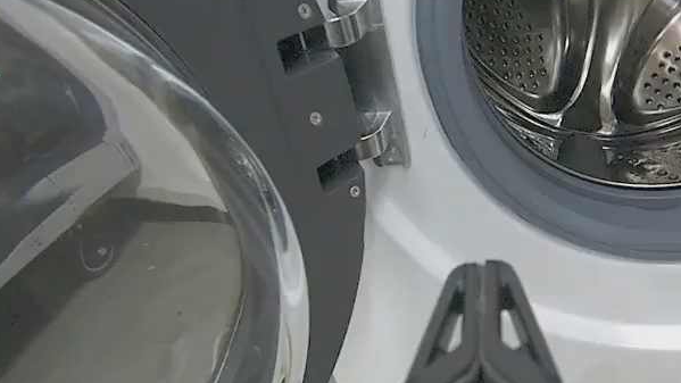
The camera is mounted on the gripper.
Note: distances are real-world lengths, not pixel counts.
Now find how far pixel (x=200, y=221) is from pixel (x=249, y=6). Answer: 4.5 inches or so.
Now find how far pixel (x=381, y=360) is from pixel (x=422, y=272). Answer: 4.6 inches or so.
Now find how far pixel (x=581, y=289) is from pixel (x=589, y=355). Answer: 2.4 inches or so.
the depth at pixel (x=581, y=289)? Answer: 16.8 inches.
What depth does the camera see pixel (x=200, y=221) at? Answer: 11.9 inches, roughly.
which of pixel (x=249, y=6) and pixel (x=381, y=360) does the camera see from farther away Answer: Pixel (x=381, y=360) is the farther one.
